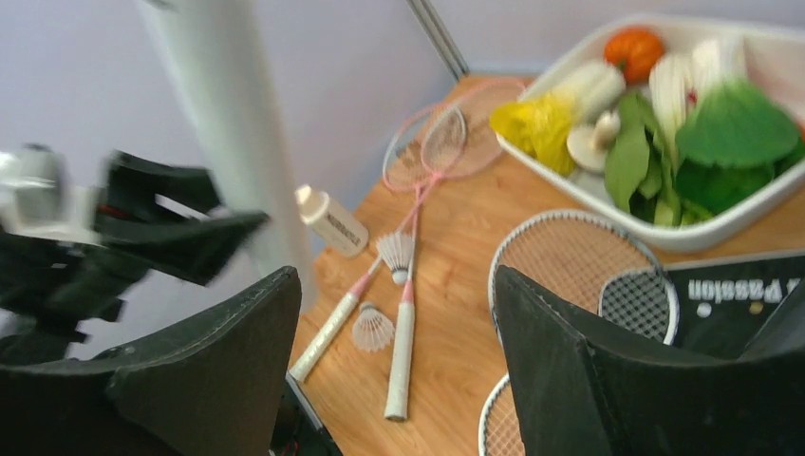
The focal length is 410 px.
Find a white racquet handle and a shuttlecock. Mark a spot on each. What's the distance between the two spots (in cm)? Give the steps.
White racquet handle: at (403, 332), depth: about 58.3 cm
Shuttlecock: at (373, 328), depth: about 64.7 cm
Difference across the image: about 4.8 cm
Depth difference = 64.7 - 58.3 = 6.4 cm
Distance = sqrt(difference across the image^2 + depth difference^2) = sqrt(4.8^2 + 6.4^2) = 8.0 cm
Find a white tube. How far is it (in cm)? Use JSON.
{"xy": [205, 37], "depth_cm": 25.0}
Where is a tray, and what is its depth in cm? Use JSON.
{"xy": [776, 45], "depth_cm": 44.6}
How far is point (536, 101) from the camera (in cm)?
57.1
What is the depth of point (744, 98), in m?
0.405
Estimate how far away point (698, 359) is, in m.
0.066
